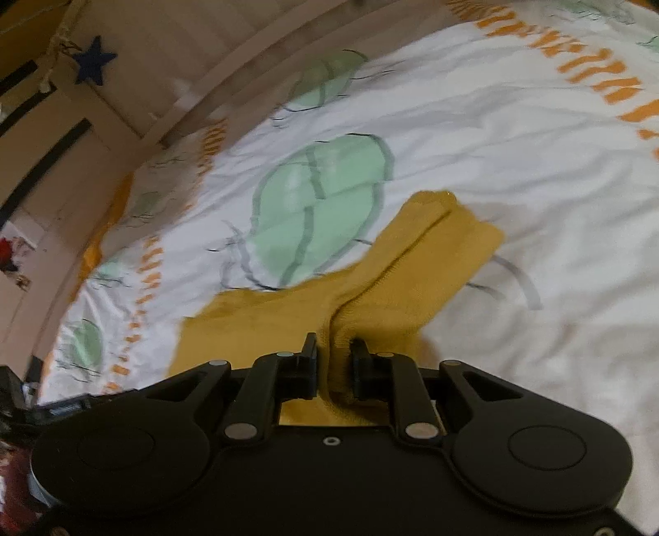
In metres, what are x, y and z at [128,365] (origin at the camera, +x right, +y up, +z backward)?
(-0.362, -0.167, -0.439)

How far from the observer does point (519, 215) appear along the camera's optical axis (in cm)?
19.8

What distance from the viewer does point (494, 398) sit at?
0.072 meters

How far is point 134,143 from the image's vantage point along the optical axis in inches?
42.27

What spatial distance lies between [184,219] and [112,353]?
1.108 feet

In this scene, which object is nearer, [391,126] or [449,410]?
[449,410]

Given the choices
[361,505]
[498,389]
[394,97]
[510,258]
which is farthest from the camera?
[394,97]

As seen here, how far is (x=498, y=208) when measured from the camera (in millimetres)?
213

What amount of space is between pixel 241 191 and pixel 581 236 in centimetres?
46.6

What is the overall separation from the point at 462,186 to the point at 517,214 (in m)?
0.061

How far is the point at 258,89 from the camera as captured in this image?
0.880m

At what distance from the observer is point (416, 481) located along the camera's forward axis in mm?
43

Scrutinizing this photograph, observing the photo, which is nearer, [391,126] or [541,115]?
[541,115]

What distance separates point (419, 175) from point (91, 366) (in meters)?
0.742

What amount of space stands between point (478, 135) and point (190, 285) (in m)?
0.455

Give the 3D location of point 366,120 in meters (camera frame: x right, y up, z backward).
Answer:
(0.048, 0.217, -0.405)

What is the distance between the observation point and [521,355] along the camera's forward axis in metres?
0.151

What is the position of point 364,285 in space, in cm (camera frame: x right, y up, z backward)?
(1.5, -0.7, -14.4)

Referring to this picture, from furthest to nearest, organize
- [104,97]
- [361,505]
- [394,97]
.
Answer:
1. [104,97]
2. [394,97]
3. [361,505]

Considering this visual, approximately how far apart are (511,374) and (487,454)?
129mm

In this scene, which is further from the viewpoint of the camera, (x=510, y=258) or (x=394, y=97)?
(x=394, y=97)

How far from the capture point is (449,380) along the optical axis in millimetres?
79

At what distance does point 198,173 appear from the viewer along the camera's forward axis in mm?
818
